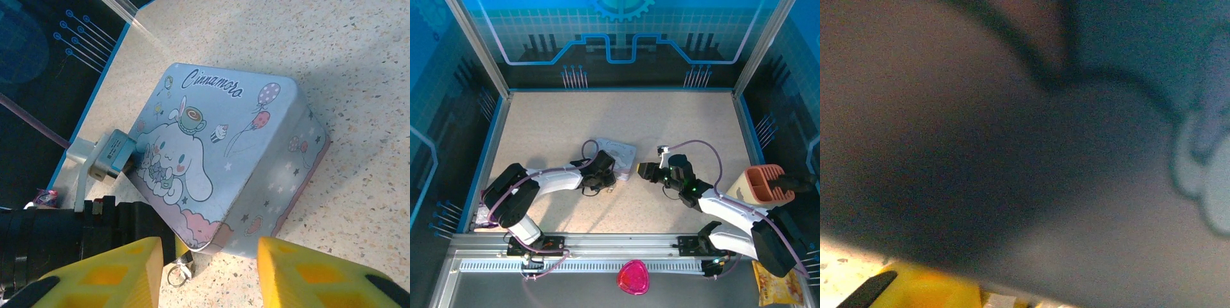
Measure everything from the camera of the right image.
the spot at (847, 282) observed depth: 0.078 meters
